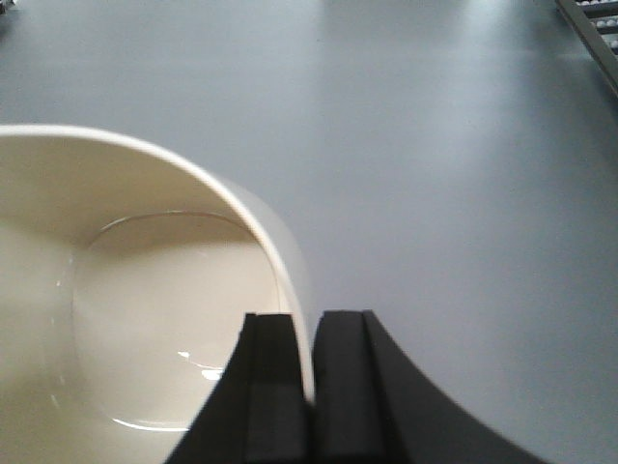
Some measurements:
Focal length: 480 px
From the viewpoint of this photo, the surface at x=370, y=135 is 1.68 m away.
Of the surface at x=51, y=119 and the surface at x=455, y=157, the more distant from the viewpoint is the surface at x=51, y=119.
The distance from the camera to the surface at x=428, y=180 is 1.51 m.
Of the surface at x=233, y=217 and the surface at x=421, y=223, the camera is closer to the surface at x=233, y=217.
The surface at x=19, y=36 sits 2.31 m from the camera.
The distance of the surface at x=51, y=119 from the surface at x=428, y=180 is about 1.41 m.
